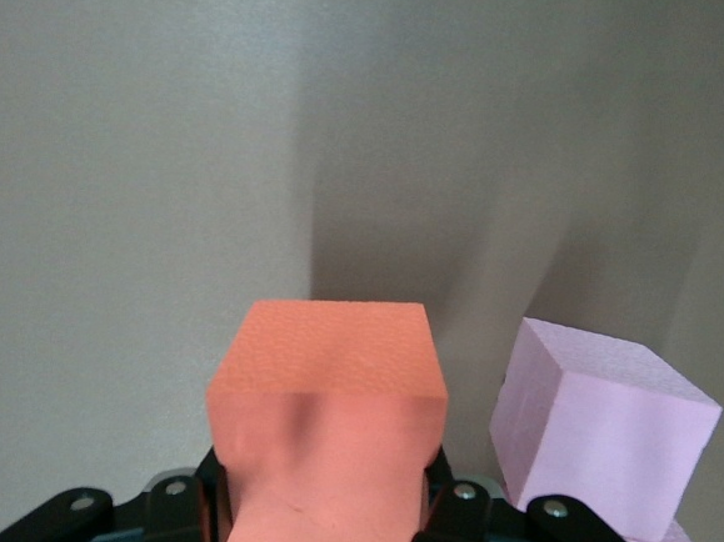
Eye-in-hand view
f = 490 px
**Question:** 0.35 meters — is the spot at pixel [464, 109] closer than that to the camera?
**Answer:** Yes.

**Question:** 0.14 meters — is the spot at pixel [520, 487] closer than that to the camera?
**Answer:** No.

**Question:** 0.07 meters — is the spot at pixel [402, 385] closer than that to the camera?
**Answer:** No.

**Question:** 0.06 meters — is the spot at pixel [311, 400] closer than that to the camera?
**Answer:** No.

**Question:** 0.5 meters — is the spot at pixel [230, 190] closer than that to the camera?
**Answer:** Yes.

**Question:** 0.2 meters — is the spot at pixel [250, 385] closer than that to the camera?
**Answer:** Yes.

